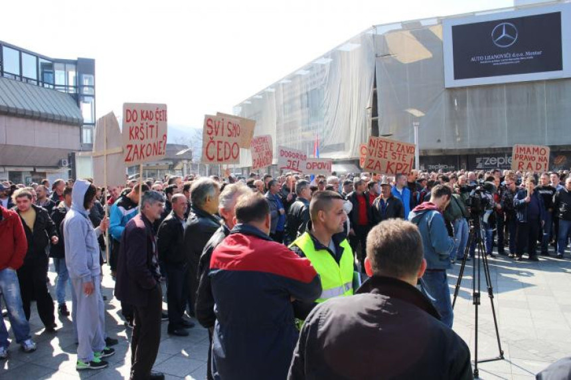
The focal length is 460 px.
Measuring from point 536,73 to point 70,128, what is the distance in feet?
99.1

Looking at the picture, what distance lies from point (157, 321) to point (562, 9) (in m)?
33.4

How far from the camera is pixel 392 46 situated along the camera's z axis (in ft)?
104

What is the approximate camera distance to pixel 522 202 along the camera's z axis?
10547 millimetres

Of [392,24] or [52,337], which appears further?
[392,24]

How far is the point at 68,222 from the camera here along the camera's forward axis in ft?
16.1

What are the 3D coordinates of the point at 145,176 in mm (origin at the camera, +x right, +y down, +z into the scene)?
(-12323, -1200, 40781)

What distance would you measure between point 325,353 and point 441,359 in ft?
1.37

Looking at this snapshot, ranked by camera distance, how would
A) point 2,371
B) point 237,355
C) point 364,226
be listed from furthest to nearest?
1. point 364,226
2. point 2,371
3. point 237,355

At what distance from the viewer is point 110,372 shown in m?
4.78

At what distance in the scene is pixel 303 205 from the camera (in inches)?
306

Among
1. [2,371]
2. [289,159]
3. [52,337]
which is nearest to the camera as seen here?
[2,371]

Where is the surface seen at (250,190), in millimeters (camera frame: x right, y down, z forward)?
(-253, 2, 3355)

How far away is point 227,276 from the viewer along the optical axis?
102 inches

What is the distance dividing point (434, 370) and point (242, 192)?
2.20m

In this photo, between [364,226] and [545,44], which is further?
[545,44]

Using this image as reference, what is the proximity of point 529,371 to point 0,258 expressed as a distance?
5.80 m

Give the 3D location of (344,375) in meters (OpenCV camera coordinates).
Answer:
(0.22, 0.68, 1.69)

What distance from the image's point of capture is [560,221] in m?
10.6

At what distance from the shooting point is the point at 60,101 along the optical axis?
29.8 meters

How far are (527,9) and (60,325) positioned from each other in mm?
32820

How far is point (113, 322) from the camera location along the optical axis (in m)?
6.48

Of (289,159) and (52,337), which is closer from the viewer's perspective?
(52,337)
